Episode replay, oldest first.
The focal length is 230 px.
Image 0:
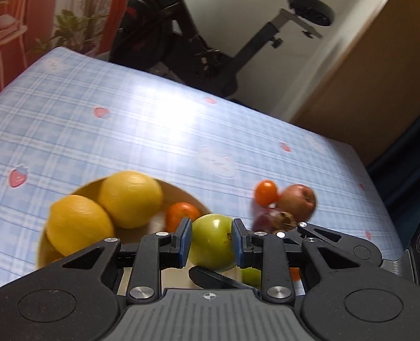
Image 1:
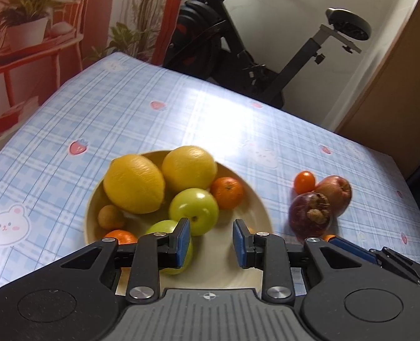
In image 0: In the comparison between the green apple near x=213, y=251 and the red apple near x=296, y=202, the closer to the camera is the green apple.
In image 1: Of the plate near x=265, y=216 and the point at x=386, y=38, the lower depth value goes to the plate near x=265, y=216.
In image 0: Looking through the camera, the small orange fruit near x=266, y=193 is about 310 mm away.
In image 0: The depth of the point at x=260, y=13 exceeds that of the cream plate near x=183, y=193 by 737 mm.
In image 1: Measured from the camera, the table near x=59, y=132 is 274 mm away.
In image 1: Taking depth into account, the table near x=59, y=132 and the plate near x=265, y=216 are 293 mm apart.
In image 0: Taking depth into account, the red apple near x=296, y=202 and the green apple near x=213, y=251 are 185 mm apart.
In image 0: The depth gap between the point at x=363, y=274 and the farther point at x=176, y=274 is 156 mm.
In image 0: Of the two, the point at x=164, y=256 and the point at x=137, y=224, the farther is the point at x=137, y=224.
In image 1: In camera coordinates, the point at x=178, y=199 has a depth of 215 mm.
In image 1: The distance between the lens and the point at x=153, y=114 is 357 mm.
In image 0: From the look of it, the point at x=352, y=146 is 669 mm from the camera.
